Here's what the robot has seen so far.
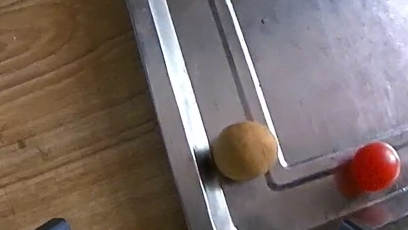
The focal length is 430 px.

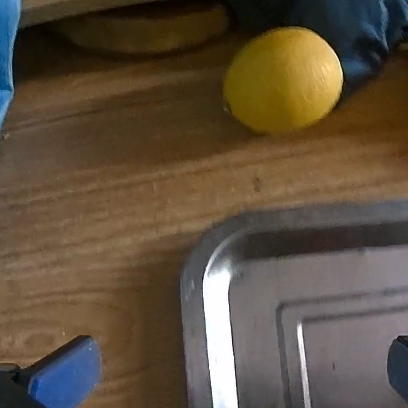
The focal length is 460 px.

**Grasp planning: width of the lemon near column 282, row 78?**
6.3 centimetres

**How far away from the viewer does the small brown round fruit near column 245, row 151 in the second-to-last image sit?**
16.7 centimetres

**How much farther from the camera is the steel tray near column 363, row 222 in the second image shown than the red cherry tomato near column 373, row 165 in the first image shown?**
3.3 centimetres

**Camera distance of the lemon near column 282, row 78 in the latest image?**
20.9 centimetres

